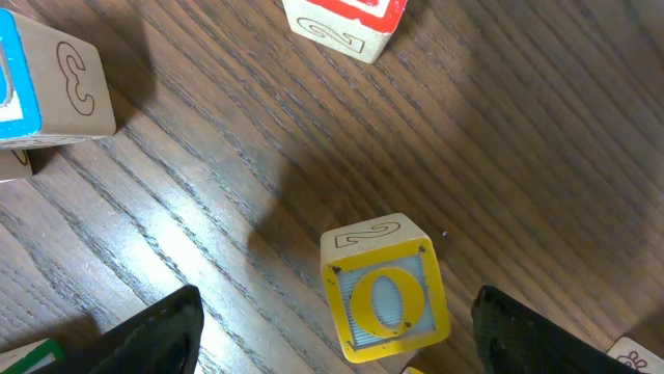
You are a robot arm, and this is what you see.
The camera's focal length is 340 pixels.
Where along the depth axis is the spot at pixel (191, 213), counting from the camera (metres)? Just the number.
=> 0.12
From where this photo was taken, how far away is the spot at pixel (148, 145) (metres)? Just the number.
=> 0.11
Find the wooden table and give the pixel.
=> (208, 187)
